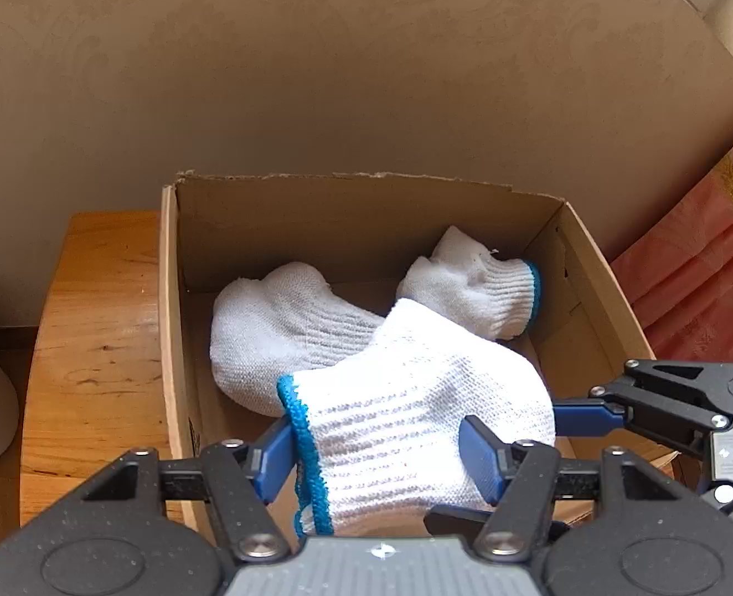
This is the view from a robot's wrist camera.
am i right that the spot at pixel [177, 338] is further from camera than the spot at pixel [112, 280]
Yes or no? no
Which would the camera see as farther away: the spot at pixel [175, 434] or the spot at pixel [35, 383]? the spot at pixel [35, 383]
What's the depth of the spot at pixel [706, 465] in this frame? 3.9 inches
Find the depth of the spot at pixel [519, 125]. 19.7 inches
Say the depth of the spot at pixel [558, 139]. 20.9 inches
